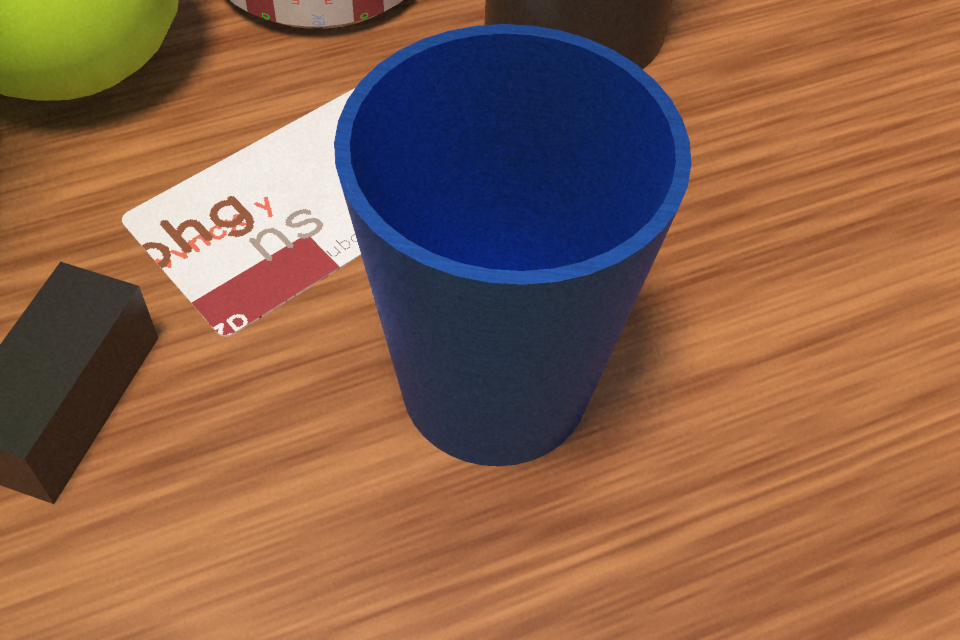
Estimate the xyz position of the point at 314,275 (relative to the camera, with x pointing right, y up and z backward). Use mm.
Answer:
(-45, 12, -302)

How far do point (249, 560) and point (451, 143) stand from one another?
106mm

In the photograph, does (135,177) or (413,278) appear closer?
(413,278)

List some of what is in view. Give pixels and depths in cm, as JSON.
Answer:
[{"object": "block", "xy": [66, 375], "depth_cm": 25.5}, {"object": "card", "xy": [254, 224], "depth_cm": 31.2}]

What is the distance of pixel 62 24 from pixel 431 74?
121 millimetres

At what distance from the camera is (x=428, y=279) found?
199 millimetres

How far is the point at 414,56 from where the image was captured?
8.93 inches

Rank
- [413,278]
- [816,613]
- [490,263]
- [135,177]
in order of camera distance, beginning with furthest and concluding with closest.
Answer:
1. [135,177]
2. [490,263]
3. [816,613]
4. [413,278]

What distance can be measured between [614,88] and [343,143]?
59mm

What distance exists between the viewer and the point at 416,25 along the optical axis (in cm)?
36.4

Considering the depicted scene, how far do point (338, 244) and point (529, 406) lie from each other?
9.3cm

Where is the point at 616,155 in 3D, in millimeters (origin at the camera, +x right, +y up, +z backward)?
(30, 36, -239)

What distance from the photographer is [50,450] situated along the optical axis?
253 mm

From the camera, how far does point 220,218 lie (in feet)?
1.02

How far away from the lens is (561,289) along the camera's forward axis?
197 millimetres

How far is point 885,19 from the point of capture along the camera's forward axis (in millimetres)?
372

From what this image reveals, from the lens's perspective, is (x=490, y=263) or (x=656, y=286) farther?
(x=656, y=286)

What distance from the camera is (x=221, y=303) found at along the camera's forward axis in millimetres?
295
